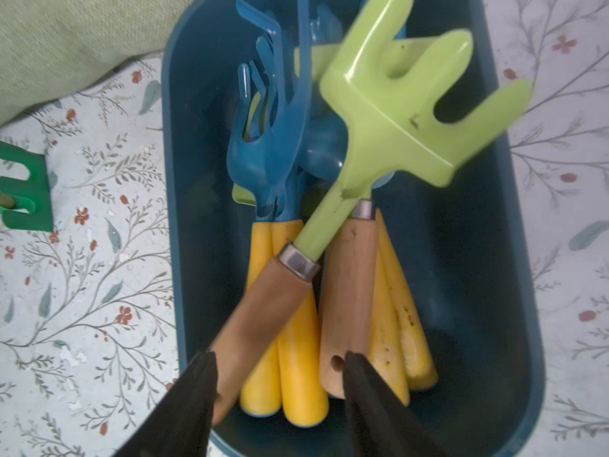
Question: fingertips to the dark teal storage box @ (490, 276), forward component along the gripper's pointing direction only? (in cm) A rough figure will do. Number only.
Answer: 4

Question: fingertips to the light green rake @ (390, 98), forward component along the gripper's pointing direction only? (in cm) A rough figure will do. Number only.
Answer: 5

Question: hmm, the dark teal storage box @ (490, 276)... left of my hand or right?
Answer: right

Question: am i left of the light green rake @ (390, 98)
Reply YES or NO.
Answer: YES.

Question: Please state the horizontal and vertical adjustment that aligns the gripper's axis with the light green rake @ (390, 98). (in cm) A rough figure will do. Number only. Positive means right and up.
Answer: (4, 8)

